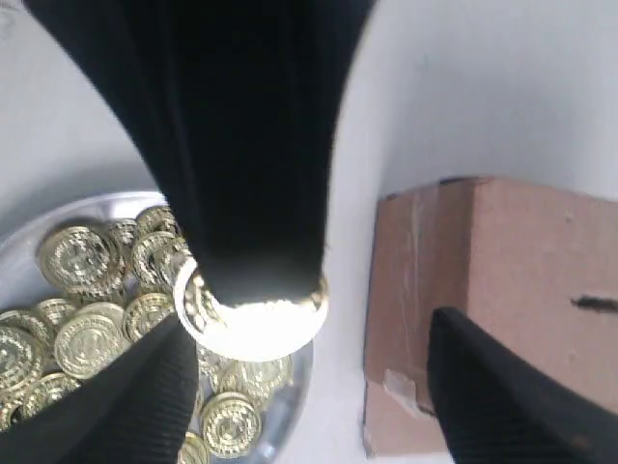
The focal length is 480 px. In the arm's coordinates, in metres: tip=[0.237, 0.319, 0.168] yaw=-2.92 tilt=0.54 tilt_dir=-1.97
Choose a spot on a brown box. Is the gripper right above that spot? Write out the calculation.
Brown box: pixel (482, 291)
Going straight down, the gripper lands at: (207, 284)
Error right in the picture ≈ 0.120 m
Error up in the picture ≈ 0.005 m
Picture right, in the arm's axes = (cos(yaw), sin(yaw)) = (cos(-2.92), sin(-2.92)) = (-0.976, -0.220)
Picture up, in the arm's axes = (-sin(yaw), cos(yaw)) = (0.220, -0.976)
Move = error right * picture right + error up * picture up = 0.120 * (-0.976, -0.220) + 0.005 * (0.220, -0.976) = (-0.116, -0.031) m
Target = tip + move = (0.237, 0.319) + (-0.116, -0.031) = (0.121, 0.288) m
Length of the move = sqrt((-0.116)^2 + (-0.031)^2) = 0.120 m
Lined up (within 0.02 m)? 0.120 >= 0.02, so no
